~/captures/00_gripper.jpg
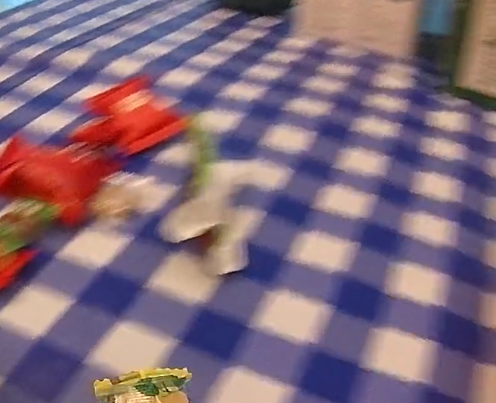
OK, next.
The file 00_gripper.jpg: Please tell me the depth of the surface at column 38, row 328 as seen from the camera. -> 236 millimetres
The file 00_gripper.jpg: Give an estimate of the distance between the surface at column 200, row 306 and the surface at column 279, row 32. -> 431 millimetres
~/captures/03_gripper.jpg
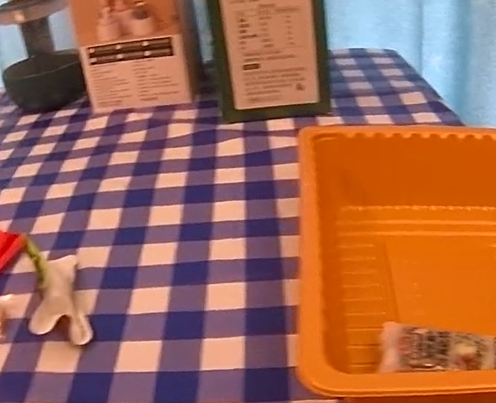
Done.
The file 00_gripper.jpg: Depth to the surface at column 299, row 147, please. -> 393 millimetres
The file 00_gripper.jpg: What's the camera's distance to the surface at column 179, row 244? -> 295 millimetres
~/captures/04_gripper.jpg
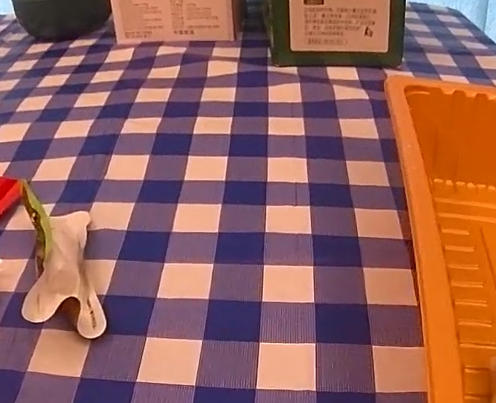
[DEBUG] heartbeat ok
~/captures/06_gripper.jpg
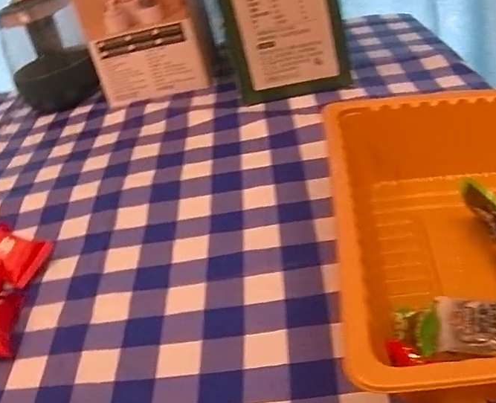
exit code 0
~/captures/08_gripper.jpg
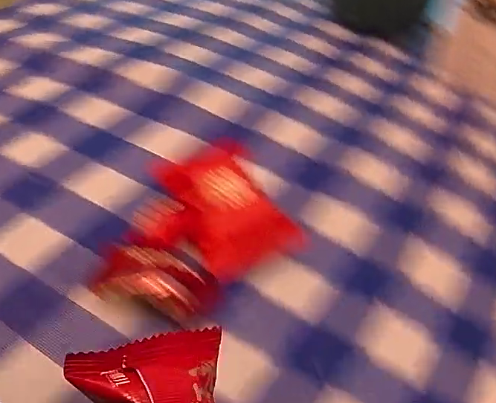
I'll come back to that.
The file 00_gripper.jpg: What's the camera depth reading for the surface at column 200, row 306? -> 259 millimetres
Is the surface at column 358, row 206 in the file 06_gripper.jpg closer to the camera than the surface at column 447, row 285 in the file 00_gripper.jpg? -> no
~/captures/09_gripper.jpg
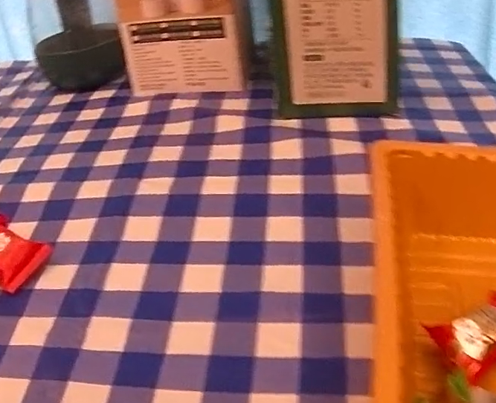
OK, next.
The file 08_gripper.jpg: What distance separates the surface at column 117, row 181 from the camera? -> 275 millimetres
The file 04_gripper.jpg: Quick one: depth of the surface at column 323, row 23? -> 501 millimetres
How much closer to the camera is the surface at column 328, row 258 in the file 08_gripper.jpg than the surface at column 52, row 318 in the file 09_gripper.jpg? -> 108 millimetres
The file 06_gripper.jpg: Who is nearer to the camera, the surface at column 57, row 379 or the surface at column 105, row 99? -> the surface at column 57, row 379
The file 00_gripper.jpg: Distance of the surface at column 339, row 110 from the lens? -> 449 millimetres
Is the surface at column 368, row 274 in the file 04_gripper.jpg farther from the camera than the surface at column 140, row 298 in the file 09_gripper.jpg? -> no
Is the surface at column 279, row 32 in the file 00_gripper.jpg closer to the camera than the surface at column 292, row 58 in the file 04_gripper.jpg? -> no
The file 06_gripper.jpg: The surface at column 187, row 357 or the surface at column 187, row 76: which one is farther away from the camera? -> the surface at column 187, row 76
